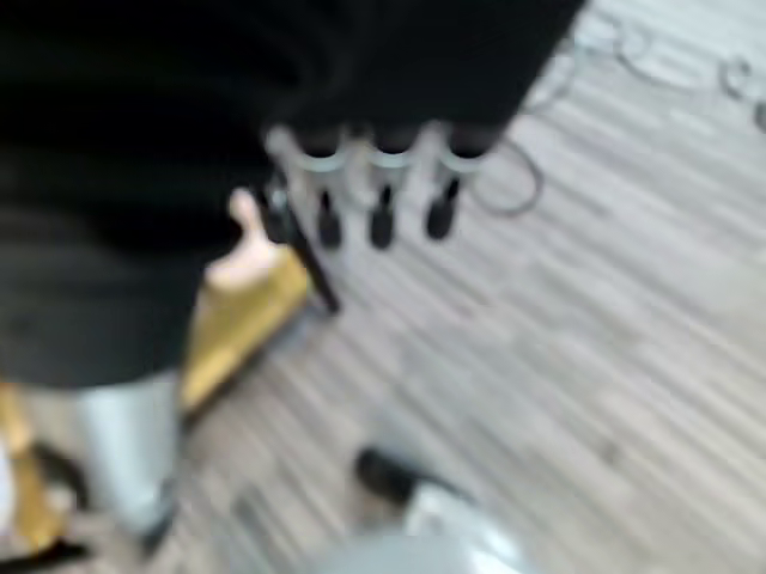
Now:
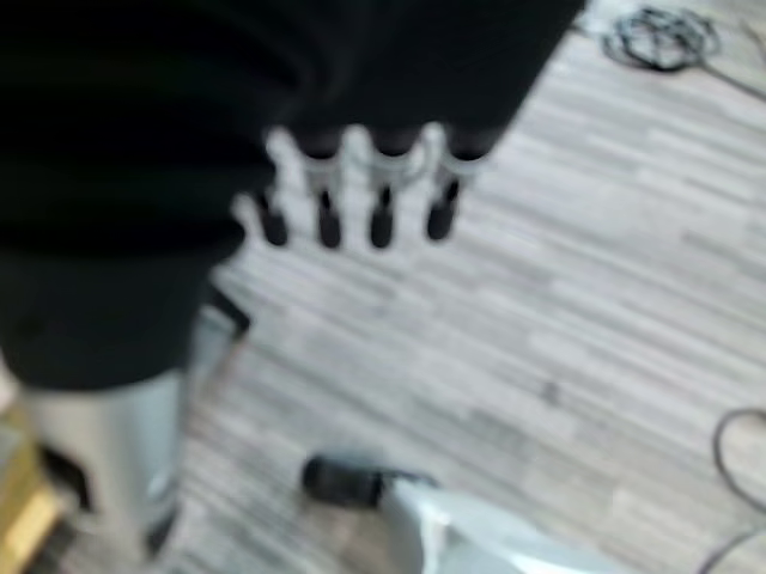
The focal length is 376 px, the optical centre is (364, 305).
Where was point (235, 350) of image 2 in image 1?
[322, 332]
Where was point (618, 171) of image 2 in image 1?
[740, 247]
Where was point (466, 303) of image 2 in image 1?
[544, 343]
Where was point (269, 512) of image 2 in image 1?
[322, 478]
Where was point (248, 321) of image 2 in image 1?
[337, 309]
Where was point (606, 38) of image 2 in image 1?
[760, 106]
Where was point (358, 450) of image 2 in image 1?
[410, 449]
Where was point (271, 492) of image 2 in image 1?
[327, 460]
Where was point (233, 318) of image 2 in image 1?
[328, 304]
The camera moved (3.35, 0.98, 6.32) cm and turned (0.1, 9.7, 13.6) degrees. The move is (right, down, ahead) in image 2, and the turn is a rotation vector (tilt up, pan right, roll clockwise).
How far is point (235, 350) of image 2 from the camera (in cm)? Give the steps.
In image 1: (322, 332)
Lens distortion: small
Corrected for the turn = (322, 332) rotated by (-0.1, -9.7, -13.6) degrees = (264, 351)
Parallax in x = 264 - 235 = 29 px
Pixels from centre = 264 - 364 = -100 px
Depth = (focal length · move right - pixels from centre · move ahead) / parallax = (376 · 3.35 - (-100) · 6.32) / 29 = (1259.6 - (-632)) / 29 = 1891.6 / 29 = 65.2 cm
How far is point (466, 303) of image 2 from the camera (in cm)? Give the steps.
In image 1: (544, 343)
Lens distortion: small
Corrected for the turn = (544, 343) rotated by (-0.1, -9.7, -13.6) degrees = (475, 308)
Parallax in x = 475 - 466 = 9 px, too small to triangulate
Depth by eye ≈ 65.7 cm
